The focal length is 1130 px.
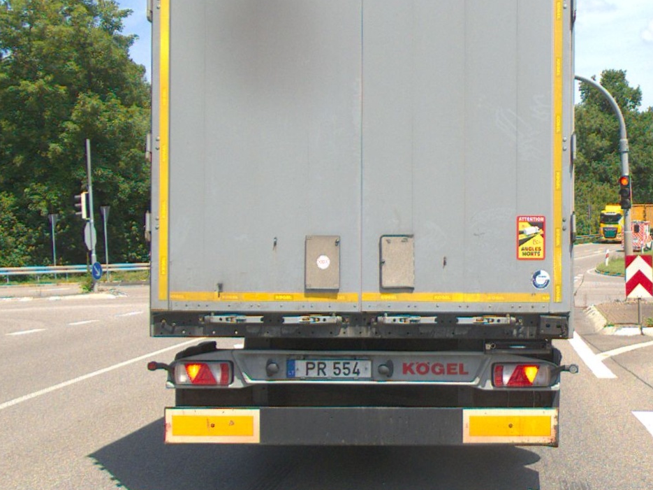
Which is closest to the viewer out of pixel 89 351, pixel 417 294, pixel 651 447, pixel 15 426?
pixel 417 294

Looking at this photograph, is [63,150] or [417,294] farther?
[63,150]

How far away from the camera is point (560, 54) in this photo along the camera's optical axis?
6530 mm

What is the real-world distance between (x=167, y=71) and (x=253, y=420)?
2.05 meters

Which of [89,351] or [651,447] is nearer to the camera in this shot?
[651,447]

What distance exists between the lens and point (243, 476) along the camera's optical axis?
7280mm

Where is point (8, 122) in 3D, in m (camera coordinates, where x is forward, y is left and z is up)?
(56.97, 15.28, 5.65)

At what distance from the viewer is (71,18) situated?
5532 cm

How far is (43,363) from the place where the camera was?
16.3 meters

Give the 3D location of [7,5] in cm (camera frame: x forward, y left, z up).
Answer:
(5625, 1513, 1089)

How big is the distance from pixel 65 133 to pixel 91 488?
5145 centimetres

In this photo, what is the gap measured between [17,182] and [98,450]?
53.3 m

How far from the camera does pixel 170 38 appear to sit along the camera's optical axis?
22.4 feet

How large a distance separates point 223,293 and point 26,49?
52.8 meters

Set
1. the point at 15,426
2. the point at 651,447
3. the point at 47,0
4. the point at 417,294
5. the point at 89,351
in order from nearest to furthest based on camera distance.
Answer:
the point at 417,294
the point at 651,447
the point at 15,426
the point at 89,351
the point at 47,0

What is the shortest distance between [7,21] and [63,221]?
9.32 meters

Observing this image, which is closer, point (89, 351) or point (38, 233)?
point (89, 351)

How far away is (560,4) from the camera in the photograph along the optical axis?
654cm

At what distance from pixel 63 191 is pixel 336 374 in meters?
51.9

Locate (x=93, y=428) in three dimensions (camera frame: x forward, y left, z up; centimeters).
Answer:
(1021, 202, -153)

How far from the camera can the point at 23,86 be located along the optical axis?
54507 mm

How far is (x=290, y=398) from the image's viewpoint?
7.67 m

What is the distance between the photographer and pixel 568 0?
21.4ft
